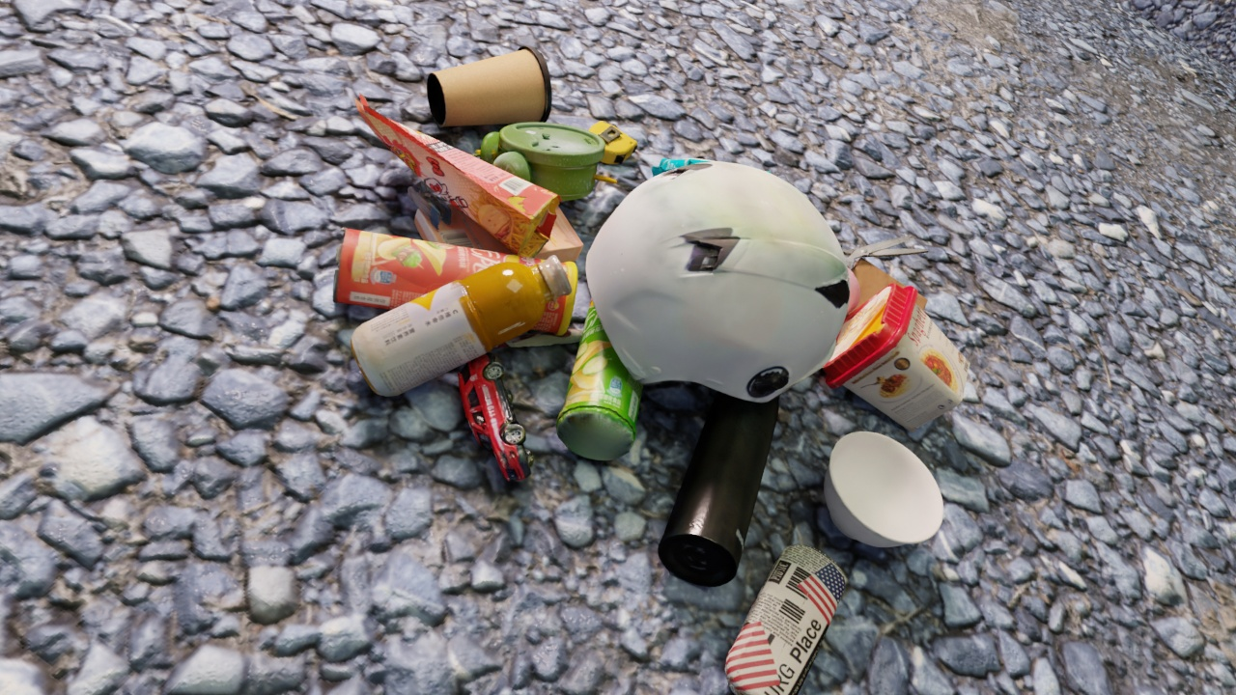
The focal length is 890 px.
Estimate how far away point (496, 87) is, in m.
0.99
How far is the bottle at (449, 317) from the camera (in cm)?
75.9
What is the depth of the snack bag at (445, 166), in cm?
87.1
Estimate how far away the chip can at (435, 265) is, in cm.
82.0
